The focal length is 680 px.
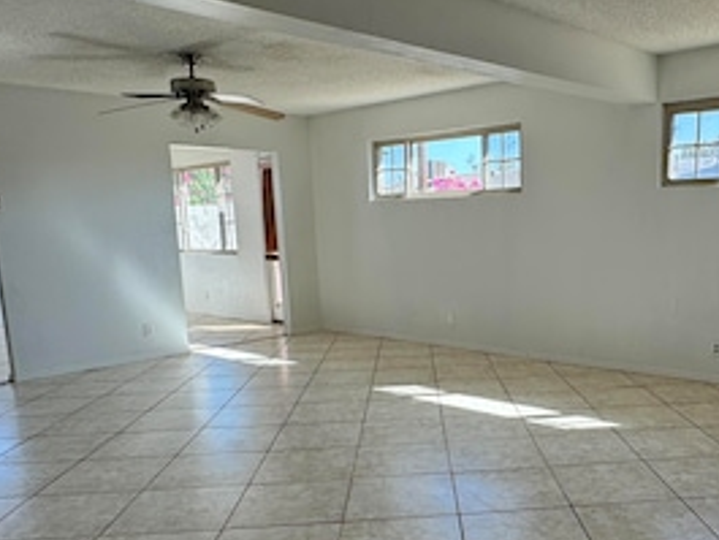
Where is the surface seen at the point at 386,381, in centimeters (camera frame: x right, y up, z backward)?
(28, -95, -557)

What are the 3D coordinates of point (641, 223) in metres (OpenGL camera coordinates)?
(2.30, 0.36, -5.19)

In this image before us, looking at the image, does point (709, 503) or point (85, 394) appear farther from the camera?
point (85, 394)

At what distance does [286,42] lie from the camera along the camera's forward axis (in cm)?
469

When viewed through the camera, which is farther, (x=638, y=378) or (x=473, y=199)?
(x=473, y=199)

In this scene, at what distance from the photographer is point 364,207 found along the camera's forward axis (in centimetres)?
752

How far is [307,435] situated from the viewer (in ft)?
14.0

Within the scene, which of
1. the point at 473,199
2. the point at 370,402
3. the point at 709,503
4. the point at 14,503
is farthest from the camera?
the point at 473,199

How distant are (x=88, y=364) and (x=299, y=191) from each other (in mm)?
2846

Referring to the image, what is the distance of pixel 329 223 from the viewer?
799 centimetres

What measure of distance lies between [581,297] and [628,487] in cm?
283

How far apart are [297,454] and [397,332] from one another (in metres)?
3.58

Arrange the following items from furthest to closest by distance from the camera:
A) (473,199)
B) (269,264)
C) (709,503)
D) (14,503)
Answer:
(269,264)
(473,199)
(14,503)
(709,503)

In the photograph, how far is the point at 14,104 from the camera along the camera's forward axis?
638 cm

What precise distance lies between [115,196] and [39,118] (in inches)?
33.1

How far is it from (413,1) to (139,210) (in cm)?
430

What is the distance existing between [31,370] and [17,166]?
1714mm

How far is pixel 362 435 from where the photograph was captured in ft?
13.7

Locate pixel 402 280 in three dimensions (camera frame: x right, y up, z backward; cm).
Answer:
(53, -16, -723)

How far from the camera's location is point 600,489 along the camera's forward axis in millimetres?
3021

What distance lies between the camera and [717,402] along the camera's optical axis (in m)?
4.25

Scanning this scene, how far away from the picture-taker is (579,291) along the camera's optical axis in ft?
18.6

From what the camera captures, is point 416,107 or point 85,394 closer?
point 85,394
